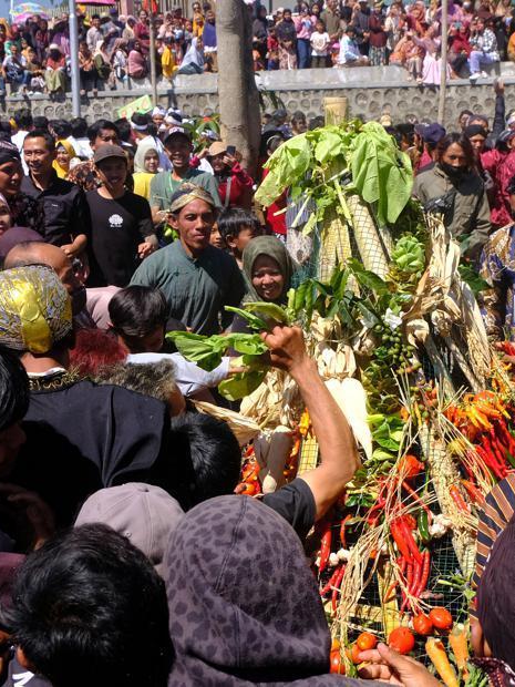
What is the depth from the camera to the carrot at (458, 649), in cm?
248.8
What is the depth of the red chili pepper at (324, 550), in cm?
274.9
